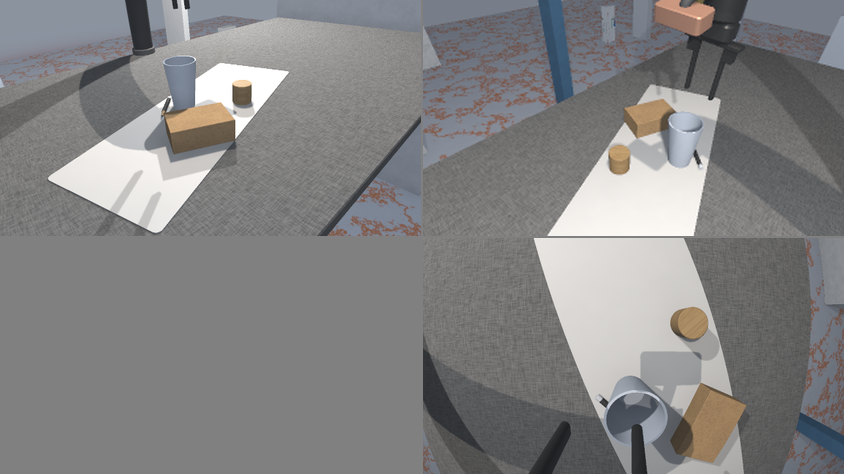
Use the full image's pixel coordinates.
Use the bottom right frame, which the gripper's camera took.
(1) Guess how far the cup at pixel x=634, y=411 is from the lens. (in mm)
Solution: 322 mm
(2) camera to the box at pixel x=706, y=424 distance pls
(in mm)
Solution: 318 mm
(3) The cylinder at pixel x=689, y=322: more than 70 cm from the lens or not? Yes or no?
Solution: No
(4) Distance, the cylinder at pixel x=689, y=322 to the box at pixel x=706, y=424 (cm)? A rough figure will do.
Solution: 16 cm
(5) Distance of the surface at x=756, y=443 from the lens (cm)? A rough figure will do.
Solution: 39 cm
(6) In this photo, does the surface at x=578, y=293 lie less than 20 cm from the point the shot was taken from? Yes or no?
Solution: No
